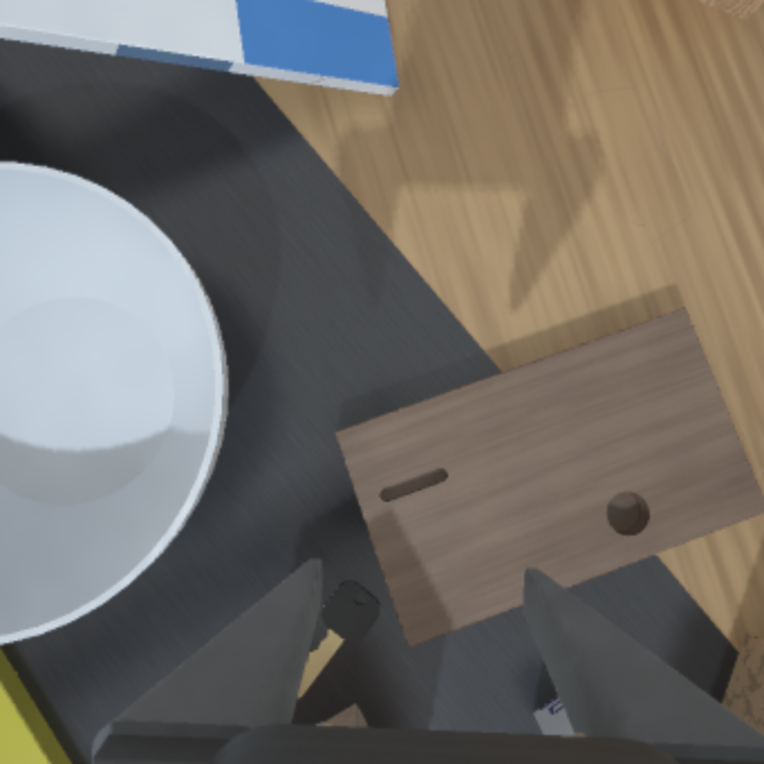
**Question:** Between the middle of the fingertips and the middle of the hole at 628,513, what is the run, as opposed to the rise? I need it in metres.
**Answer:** 0.085

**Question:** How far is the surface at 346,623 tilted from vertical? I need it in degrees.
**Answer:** 89

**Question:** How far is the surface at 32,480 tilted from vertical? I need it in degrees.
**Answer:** 90

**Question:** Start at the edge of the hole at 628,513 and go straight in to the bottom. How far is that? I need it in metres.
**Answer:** 0.011

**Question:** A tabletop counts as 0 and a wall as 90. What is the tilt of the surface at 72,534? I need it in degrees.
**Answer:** 48

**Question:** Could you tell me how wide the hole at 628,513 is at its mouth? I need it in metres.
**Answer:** 0.017

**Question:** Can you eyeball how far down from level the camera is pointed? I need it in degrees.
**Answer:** 87

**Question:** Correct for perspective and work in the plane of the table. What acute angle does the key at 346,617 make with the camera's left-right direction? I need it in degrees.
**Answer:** 52

